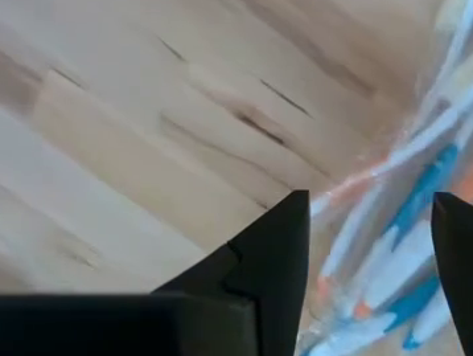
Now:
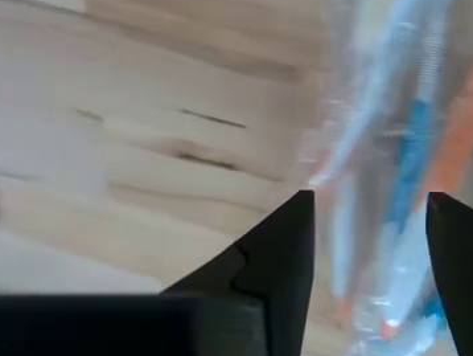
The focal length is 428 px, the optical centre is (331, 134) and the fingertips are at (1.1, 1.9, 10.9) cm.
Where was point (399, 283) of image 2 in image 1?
[387, 274]
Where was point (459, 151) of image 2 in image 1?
[469, 190]
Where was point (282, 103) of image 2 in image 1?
[348, 109]
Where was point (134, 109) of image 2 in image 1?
[221, 65]
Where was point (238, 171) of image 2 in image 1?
[286, 148]
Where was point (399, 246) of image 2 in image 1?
[399, 243]
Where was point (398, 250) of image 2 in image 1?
[397, 246]
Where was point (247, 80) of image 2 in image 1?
[331, 81]
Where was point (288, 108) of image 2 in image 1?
[351, 114]
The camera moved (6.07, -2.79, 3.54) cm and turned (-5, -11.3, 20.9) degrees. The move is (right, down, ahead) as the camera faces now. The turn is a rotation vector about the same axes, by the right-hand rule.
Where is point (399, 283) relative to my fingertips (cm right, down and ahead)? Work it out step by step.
Same point in image 1: (387, 274)
Lens distortion: small
With the camera's turn undone = (387, 274) rotated by (5, 11.3, -20.9) degrees = (514, 196)
Disparity in x = 514 - 399 = 115 px
Pixels from centre = 514 - 331 = 183 px
Depth = (focal length * move right - pixels from centre * move ahead) / disparity = (428 * 6.07 - 183 * 3.54) / 115 = (2597.96 - 647.82) / 115 = 1950.14 / 115 = 17.0 cm
Right of the camera = (x - centre x) * depth / focal length = (399 - 331) * 17.0 / 428 = 2.7 cm
Down from the camera = (y - centre y) * depth / focal length = (283 - 134) * 17.0 / 428 = 5.9 cm
From the fingertips = (right, down, depth) - fingertips = (2.7, 5.9, 17.0) - (1.1, 1.9, 10.9) = (1.6, 4.0, 6.1) cm
Between the fingers? no
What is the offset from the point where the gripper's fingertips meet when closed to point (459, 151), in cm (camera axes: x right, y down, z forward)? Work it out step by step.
Same point in image 1: (469, 190)
Lens distortion: small
With the camera's turn undone = (469, 190) rotated by (5, 11.3, -20.9) degrees = (573, 83)
Disparity in x = 573 - 459 = 114 px
Pixels from centre = 573 - 331 = 242 px
Depth = (focal length * move right - pixels from centre * move ahead) / disparity = (428 * 6.07 - 242 * 3.54) / 114 = (2597.96 - 856.68) / 114 = 1741.28 / 114 = 15.3 cm
Right of the camera = (x - centre x) * depth / focal length = (459 - 331) * 15.3 / 428 = 4.6 cm
Down from the camera = (y - centre y) * depth / focal length = (151 - 134) * 15.3 / 428 = 0.6 cm
From the fingertips = (right, down, depth) - fingertips = (4.6, 0.6, 15.3) - (1.1, 1.9, 10.9) = (3.5, -1.3, 4.4) cm
Between the fingers? no
